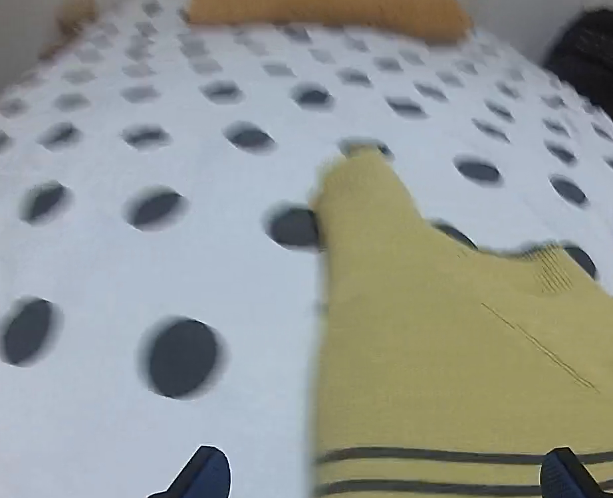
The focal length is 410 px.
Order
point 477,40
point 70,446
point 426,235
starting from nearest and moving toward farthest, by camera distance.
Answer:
point 70,446 < point 426,235 < point 477,40

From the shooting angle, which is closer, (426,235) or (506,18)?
(426,235)

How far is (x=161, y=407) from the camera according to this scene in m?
0.226

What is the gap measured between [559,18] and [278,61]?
5.538 ft

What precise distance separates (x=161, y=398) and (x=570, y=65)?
72.23 inches

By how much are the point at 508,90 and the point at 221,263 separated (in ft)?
2.684

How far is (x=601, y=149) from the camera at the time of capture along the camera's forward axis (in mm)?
627

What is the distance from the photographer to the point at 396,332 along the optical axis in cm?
22.2

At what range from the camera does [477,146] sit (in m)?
0.525

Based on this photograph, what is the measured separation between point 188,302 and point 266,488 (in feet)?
0.477

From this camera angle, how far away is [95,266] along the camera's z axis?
12.36 inches

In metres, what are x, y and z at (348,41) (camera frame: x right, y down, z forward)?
(0.081, -0.539, 0.965)

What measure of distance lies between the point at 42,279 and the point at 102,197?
11.6cm

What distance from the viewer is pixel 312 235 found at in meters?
0.353

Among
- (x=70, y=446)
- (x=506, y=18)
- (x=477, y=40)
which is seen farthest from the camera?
(x=506, y=18)

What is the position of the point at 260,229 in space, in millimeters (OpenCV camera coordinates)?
(-39, -17, 356)

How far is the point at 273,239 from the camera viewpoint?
1.135 feet

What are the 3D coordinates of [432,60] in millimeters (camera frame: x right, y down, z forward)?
(288, -492, 935)

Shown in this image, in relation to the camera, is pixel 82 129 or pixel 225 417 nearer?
pixel 225 417

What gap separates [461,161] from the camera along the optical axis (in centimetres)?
48.3

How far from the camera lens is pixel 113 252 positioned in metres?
0.328

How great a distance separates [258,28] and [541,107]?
76.4 centimetres

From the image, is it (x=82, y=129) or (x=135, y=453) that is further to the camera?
(x=82, y=129)
